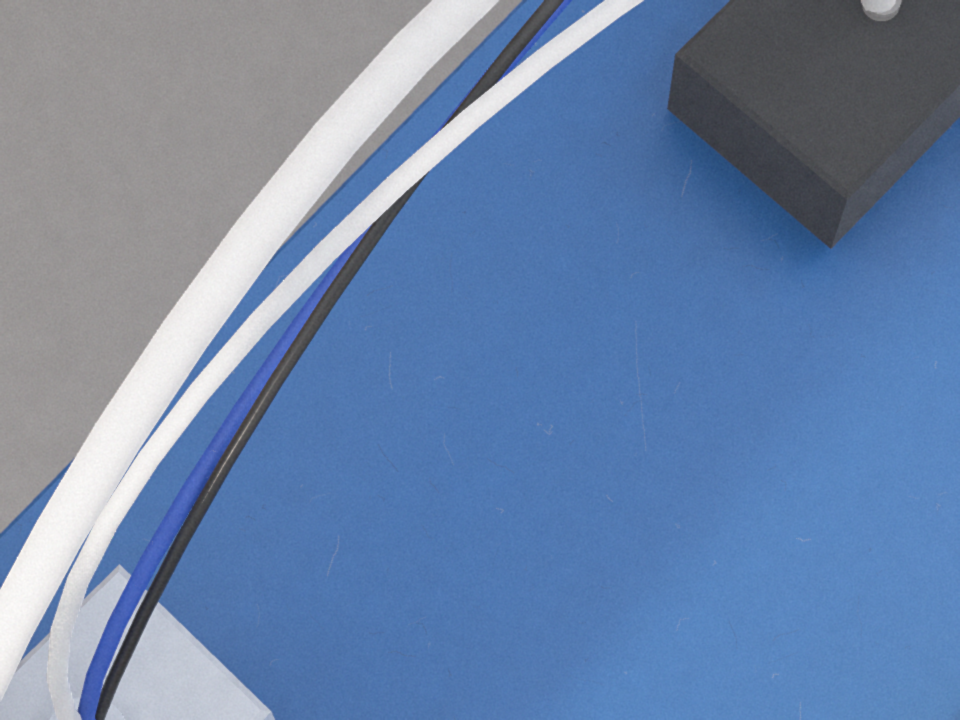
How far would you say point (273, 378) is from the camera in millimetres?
693

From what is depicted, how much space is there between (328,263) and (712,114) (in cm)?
29.7

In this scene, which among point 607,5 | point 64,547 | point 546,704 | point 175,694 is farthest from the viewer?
point 546,704

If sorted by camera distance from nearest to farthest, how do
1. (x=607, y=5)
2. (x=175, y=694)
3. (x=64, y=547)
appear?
(x=64, y=547), (x=607, y=5), (x=175, y=694)

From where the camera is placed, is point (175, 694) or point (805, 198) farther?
point (805, 198)

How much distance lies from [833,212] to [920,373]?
0.066 m

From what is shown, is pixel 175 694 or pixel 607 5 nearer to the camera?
pixel 607 5

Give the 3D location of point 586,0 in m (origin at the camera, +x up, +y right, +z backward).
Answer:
(0.133, 0.039, -0.962)

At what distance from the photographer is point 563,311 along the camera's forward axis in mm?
924

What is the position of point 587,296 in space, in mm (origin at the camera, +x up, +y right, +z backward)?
(23, 38, -926)

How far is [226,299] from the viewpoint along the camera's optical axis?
2.006ft

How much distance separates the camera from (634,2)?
0.673 meters

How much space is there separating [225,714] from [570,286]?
0.228m

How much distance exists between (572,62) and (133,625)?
314mm

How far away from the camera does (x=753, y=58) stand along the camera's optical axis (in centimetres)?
89.9

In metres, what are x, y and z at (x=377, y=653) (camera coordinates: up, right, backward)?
(-0.100, -0.035, -0.886)

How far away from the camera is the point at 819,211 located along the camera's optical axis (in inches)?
35.83

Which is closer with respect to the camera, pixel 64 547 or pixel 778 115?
pixel 64 547

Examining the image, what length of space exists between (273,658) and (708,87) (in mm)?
246

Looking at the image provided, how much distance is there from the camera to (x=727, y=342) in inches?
36.21

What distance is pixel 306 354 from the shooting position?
920mm

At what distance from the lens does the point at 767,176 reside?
922mm

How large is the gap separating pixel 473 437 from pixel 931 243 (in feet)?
0.585
